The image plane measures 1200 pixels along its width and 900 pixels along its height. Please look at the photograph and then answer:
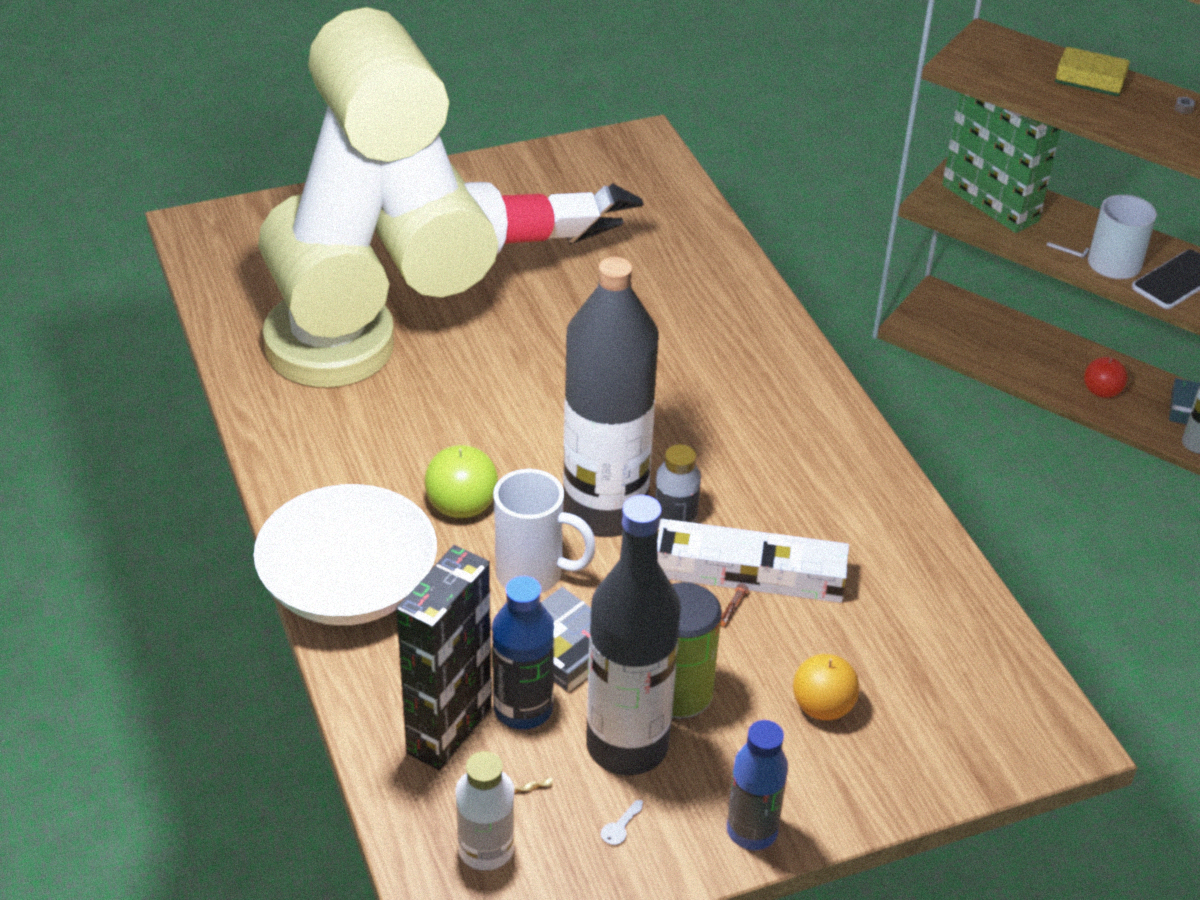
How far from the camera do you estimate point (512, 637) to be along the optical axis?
1623mm

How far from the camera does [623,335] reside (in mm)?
1718

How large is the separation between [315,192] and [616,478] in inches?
17.35

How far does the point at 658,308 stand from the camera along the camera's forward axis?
7.072 feet

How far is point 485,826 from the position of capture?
1546 mm

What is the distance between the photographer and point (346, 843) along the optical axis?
2.467 meters

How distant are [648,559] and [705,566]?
1.049 feet

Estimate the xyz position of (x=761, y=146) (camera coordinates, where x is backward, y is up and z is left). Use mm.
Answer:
(-3698, 605, -322)

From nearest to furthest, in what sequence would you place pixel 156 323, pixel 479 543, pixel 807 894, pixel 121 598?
pixel 479 543 → pixel 807 894 → pixel 121 598 → pixel 156 323

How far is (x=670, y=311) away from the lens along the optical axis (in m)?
2.152

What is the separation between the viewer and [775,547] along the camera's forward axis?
5.996ft

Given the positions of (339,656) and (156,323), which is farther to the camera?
(156,323)

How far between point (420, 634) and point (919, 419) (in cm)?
172.6

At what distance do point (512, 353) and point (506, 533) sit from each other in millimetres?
368

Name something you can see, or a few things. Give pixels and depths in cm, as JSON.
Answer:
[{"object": "mug", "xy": [534, 529], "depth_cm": 176.0}]

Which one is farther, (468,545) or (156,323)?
(156,323)

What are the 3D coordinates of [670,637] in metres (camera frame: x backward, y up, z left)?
(-1.559, -0.158, -0.059)

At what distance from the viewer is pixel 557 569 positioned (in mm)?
1822
